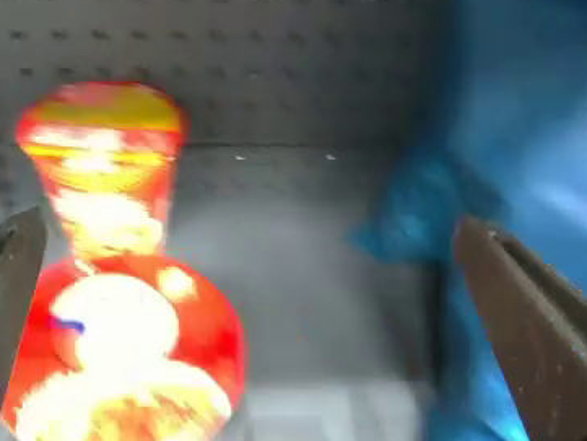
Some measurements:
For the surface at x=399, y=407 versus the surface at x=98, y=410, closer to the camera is the surface at x=98, y=410.
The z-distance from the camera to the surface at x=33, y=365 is 22.3 centimetres.
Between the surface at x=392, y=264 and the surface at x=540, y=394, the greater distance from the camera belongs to the surface at x=392, y=264.
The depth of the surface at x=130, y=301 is 25.7 centimetres.
